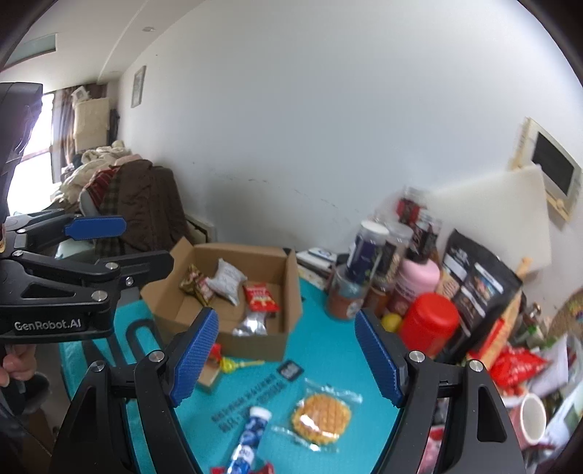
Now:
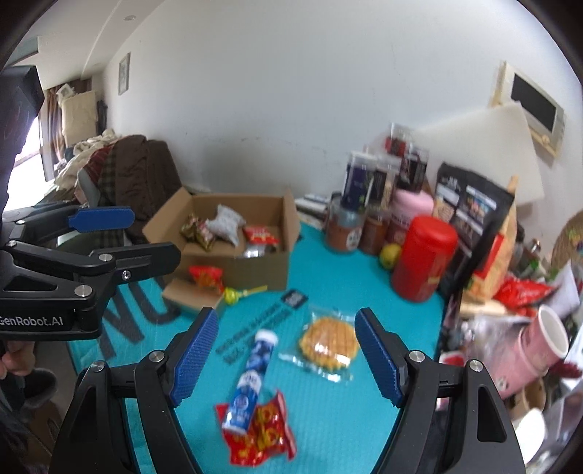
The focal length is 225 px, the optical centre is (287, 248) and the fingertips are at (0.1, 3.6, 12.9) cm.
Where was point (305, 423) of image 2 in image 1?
out of view
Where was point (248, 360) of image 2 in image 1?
[243, 435]
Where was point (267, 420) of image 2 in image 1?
out of view
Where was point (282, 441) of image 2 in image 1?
out of view
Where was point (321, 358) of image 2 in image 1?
[310, 434]
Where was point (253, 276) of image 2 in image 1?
[250, 352]
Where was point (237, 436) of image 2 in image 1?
out of view
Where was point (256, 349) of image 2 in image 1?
[250, 425]
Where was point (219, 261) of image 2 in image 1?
[218, 336]
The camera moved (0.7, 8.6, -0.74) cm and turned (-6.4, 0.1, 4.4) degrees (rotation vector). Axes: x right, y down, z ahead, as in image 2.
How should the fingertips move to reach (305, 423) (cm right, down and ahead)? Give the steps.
Match in image 1: out of view, so can't triangulate
Depth ≈ 20.8 cm
Right of the camera ≈ 2.1 cm
Down from the camera ≈ 20.8 cm
From the fingertips = (right, down, depth) − fingertips = (2.1, 20.8, 20.8) − (0.1, 3.6, 12.9) = (2.0, 17.2, 7.9) cm
Is that point where the fingertips would close? no
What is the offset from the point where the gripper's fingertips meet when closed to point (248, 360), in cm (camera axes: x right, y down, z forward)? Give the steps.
Match in image 1: (243, 435)
Lens distortion: too large to triangulate
Depth ≈ 24.9 cm
Right of the camera ≈ -4.8 cm
Down from the camera ≈ 13.8 cm
From the fingertips = (right, down, depth) − fingertips = (-4.8, 13.8, 24.9) − (0.1, 3.6, 12.9) = (-4.9, 10.2, 12.0) cm
Is that point where the fingertips would close? no
